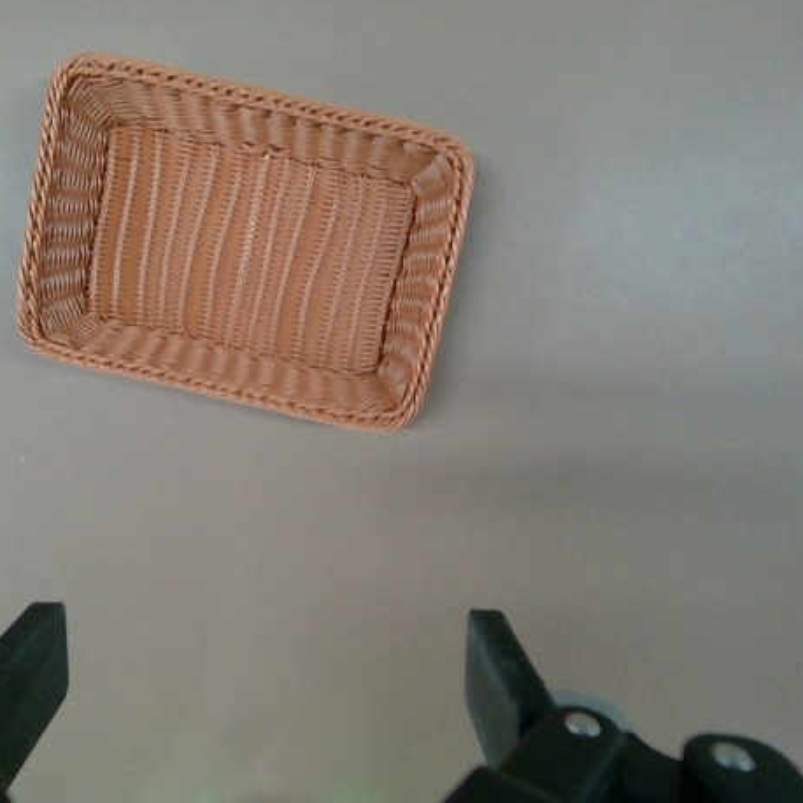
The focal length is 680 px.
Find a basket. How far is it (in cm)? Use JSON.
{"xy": [241, 242], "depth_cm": 60.3}
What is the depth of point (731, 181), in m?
0.586
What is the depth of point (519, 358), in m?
0.612
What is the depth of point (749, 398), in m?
0.613
